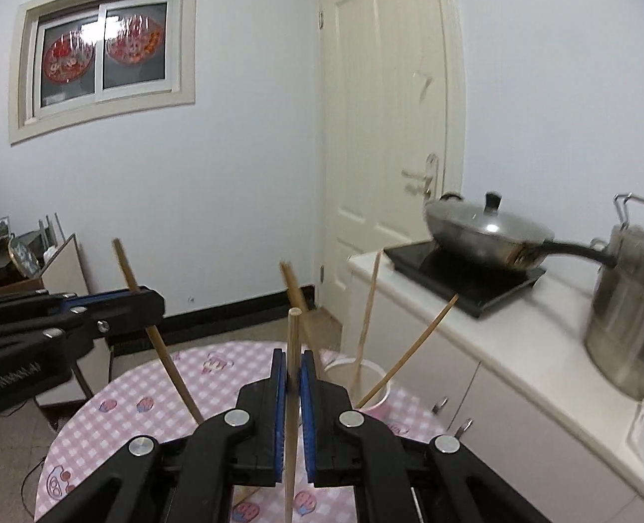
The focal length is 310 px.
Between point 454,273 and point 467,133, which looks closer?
point 454,273

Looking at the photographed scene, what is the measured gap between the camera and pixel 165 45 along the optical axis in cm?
118.3

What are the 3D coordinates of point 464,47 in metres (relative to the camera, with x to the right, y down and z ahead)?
(0.488, -0.711, 0.758)

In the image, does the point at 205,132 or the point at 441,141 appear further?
the point at 205,132

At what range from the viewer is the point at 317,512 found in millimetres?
252

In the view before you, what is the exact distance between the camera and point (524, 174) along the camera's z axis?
72.8 centimetres

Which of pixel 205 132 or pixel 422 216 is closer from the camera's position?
pixel 422 216

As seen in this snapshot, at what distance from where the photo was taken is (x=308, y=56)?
1.49 m

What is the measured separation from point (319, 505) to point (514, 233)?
0.61 metres

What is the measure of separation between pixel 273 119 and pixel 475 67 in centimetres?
109.7

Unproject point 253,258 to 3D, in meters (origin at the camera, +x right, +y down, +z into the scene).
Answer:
(-0.398, -0.019, 1.777)

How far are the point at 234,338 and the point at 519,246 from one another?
1.52 m

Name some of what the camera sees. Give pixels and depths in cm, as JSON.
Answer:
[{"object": "counter", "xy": [540, 336], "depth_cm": 45.2}]

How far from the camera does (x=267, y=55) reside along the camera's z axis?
1.39 m

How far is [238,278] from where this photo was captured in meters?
1.78

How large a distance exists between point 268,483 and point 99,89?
1.81 metres

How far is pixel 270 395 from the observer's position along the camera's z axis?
8.6cm

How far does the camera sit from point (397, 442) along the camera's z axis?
0.224 ft
